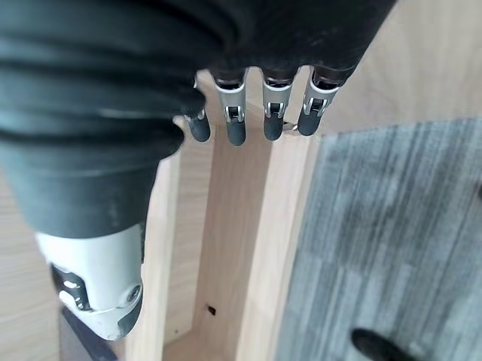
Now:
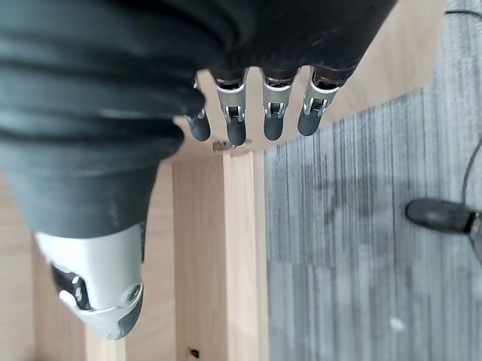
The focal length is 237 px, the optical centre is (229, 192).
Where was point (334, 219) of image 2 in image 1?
[383, 230]
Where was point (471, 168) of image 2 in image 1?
out of view
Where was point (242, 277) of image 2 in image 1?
[268, 259]
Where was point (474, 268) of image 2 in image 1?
out of view
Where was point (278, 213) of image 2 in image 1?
[320, 206]
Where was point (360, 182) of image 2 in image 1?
[428, 198]
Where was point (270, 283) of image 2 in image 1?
[294, 271]
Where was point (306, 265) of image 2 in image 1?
[338, 267]
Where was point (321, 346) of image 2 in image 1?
[331, 340]
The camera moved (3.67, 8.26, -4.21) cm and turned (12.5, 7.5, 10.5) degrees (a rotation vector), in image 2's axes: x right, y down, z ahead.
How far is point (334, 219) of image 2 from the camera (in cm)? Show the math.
Match in image 1: (383, 230)
Lens distortion: small
Without the rotation = (383, 230) rotated by (-12.5, -7.5, -10.5) degrees = (357, 255)
Parallax in y = 255 - 219 = 36 px
Pixels from centre = 255 - 192 = 63 px
Depth = (focal length · move down - pixels from centre · move ahead) / parallax = (237 · 8.26 - 63 · (-4.21)) / 36 = (1957.62 - (-265.23)) / 36 = 2222.85 / 36 = 61.7 cm
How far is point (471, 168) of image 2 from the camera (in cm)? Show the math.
Match in image 1: out of view, so can't triangulate
Estimated depth ≈ 47.7 cm
